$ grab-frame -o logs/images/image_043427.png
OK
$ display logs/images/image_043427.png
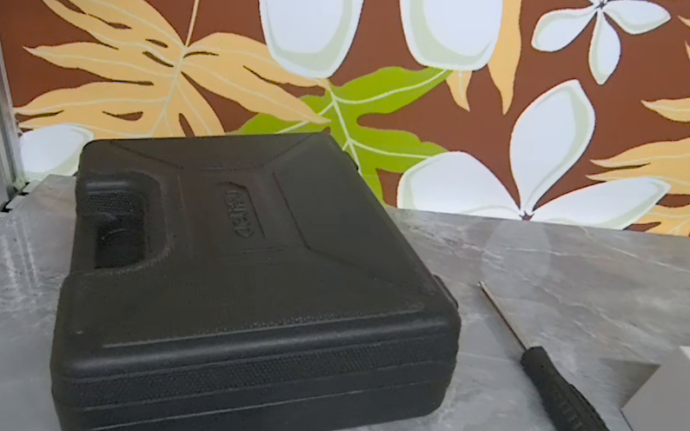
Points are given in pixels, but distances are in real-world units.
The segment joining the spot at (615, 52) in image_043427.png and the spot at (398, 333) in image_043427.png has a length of 33 centimetres.
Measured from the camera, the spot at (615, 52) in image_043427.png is 48 centimetres away.
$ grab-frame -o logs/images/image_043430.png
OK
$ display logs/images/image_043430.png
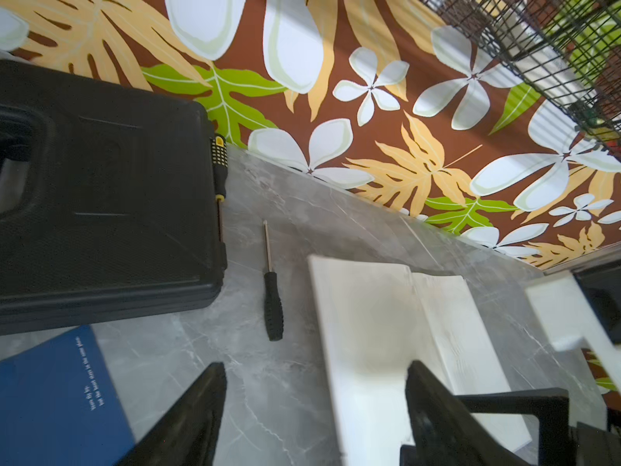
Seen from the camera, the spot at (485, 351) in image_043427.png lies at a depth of 35 centimetres.
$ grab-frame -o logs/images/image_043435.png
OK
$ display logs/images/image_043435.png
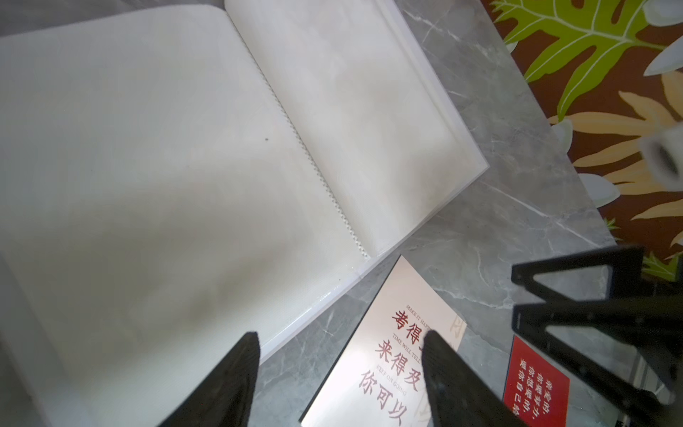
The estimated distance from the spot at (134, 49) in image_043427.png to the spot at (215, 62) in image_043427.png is 7 centimetres.
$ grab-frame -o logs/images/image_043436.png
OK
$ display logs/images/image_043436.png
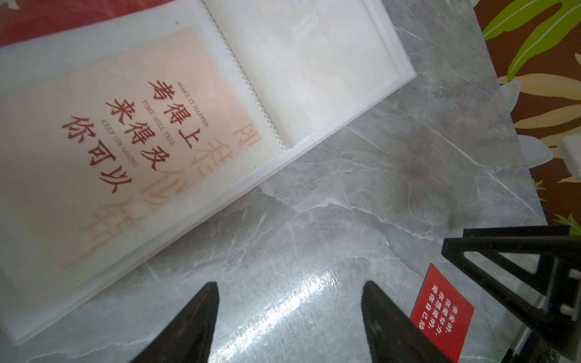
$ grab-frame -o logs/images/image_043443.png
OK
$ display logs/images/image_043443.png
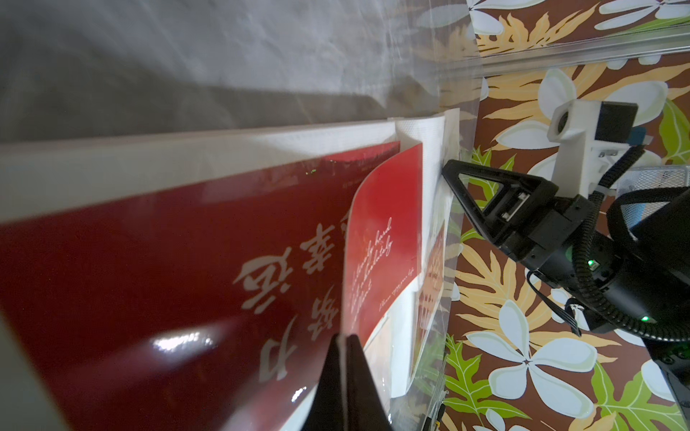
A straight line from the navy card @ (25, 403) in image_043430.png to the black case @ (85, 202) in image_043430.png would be 15 centimetres long.
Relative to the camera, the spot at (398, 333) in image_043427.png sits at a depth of 27 centimetres.
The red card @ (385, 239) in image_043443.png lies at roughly 14 centimetres from the camera.
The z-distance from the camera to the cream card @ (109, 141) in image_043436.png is 13 centimetres.
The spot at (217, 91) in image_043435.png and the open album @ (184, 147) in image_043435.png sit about 5 centimetres from each other.
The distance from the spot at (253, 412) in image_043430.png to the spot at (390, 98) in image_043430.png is 39 centimetres.
